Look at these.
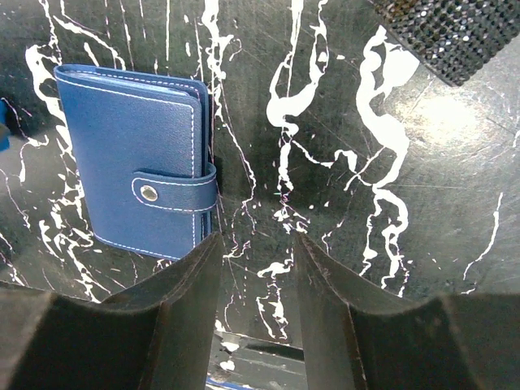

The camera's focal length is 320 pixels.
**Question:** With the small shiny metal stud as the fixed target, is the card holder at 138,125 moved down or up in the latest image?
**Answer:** down

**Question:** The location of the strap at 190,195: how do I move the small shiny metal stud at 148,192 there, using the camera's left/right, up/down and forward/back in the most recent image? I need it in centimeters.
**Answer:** 2.2 to the right, 0.1 down, 0.3 back

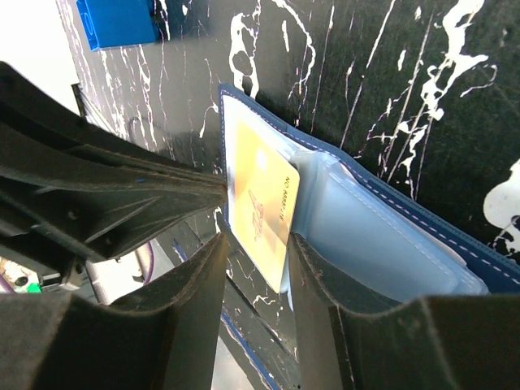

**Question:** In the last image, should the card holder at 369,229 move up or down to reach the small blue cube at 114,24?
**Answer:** up

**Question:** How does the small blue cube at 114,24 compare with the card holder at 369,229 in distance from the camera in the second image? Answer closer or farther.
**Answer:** farther

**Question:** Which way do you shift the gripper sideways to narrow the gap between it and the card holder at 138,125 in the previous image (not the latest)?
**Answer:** left

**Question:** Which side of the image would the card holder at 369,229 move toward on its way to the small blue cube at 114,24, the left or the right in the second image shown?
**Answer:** left

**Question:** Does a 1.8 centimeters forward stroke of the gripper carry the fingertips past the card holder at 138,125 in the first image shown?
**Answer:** No.

